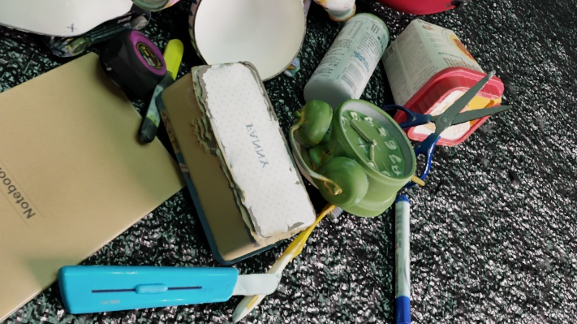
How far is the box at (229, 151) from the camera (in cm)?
66.6
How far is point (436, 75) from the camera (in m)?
0.855
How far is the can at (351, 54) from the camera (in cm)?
85.3
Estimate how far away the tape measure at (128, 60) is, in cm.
66.1
